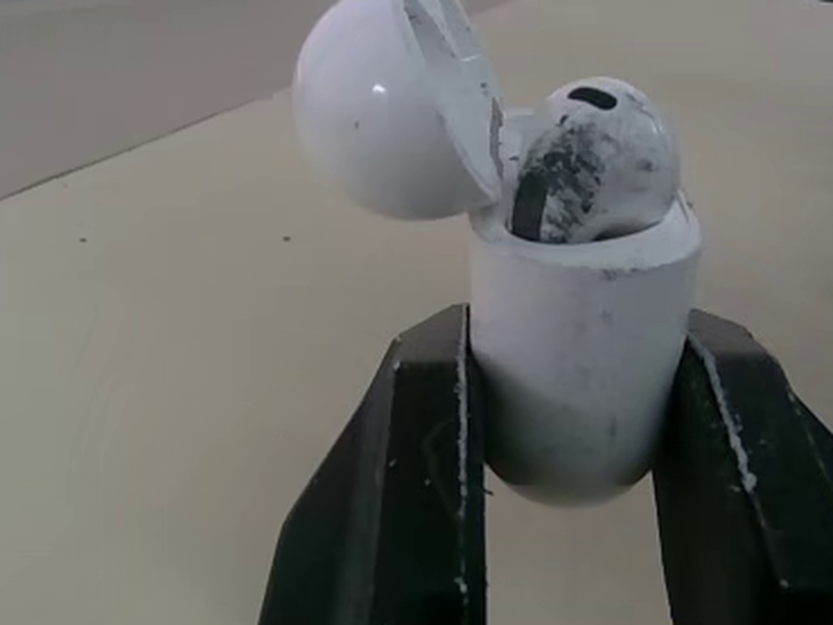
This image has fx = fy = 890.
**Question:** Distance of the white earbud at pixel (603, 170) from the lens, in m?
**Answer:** 0.072 m

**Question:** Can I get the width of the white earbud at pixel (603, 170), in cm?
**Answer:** 1.3 cm

